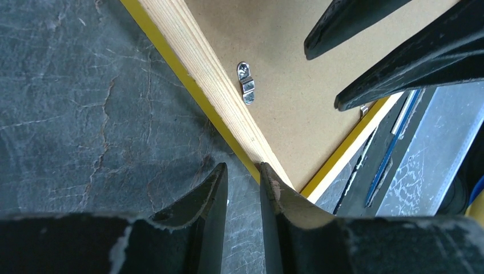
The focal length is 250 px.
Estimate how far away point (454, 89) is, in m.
0.39
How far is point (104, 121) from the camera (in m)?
0.11
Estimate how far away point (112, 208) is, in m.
0.12
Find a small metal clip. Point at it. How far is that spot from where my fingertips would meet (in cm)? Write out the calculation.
Where the fingertips would meet: pixel (242, 168), depth ≈ 14.9 cm
Small metal clip: pixel (246, 80), depth ≈ 13.4 cm
Forward = object depth - fingertip depth = 13.4 - 14.9 = -1.5 cm
Right of the fingertips ≈ 0.2 cm
Down from the fingertips ≈ -5.0 cm
Total distance = sqrt(forward^2 + right^2 + down^2) = sqrt((-1.5)^2 + 0.2^2 + (-5.0)^2) = 5.2 cm
